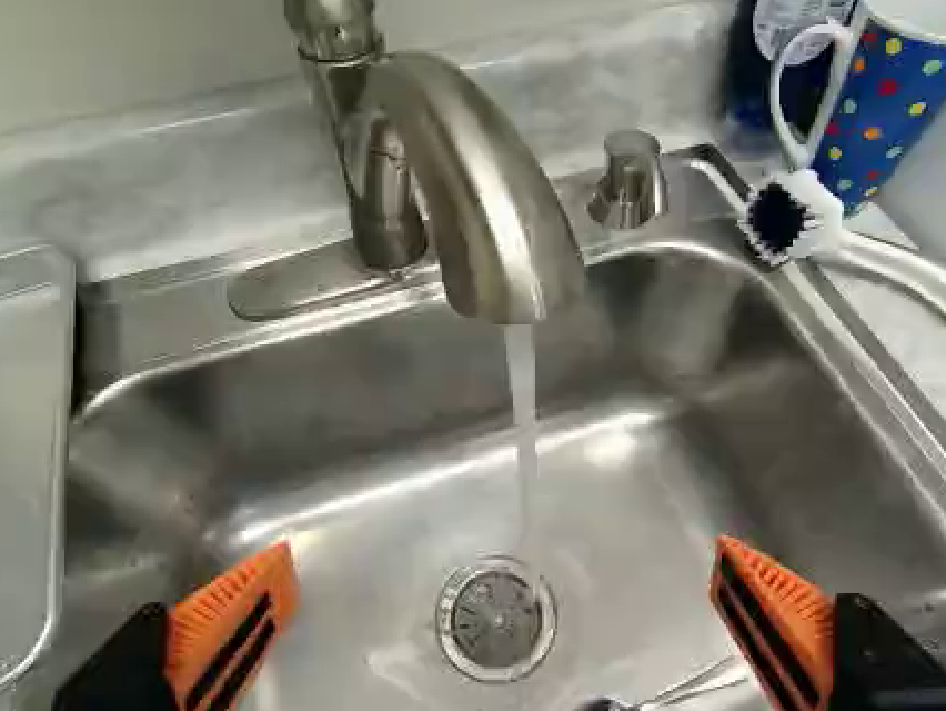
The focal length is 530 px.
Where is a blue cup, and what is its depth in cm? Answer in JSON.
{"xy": [918, 34], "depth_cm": 31.4}
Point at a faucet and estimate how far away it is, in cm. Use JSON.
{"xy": [416, 127], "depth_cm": 18.7}
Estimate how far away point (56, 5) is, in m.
0.311
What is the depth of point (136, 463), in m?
0.398
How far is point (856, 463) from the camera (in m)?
0.371
